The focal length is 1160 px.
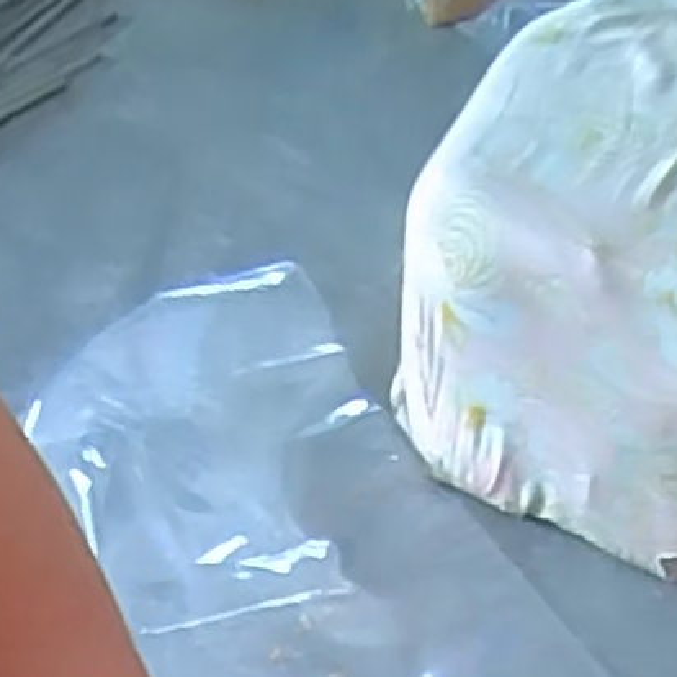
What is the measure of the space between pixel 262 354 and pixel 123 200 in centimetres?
25.7

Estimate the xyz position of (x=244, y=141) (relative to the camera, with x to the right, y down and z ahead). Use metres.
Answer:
(-0.082, -0.171, 1.050)

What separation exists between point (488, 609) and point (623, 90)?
0.31m

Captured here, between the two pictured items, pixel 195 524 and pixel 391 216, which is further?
pixel 391 216

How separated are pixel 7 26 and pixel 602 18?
611mm

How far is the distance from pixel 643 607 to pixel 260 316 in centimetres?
32.3

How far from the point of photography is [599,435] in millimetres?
634

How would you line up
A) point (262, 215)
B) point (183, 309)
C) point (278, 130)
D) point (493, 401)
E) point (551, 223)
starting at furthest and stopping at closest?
point (278, 130) → point (262, 215) → point (183, 309) → point (493, 401) → point (551, 223)

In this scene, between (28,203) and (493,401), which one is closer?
(493,401)

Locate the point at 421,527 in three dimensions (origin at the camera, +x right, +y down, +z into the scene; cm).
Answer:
(5.2, 11.7, 71.8)

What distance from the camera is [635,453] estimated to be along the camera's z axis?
0.63 meters

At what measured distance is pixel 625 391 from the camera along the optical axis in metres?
0.61

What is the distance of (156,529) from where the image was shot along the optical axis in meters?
0.68

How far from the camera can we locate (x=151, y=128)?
106.0 cm

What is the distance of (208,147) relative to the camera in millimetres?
1044

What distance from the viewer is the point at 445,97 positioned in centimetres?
107.9

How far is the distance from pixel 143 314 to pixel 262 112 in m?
0.37

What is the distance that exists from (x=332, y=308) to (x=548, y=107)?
0.739 ft

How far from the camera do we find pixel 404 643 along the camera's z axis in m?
0.65

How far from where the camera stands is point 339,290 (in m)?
0.88

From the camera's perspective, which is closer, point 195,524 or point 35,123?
point 195,524

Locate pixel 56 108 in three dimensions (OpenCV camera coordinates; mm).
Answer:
(-257, -207, 1095)

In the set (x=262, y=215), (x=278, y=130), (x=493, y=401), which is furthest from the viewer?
(x=278, y=130)
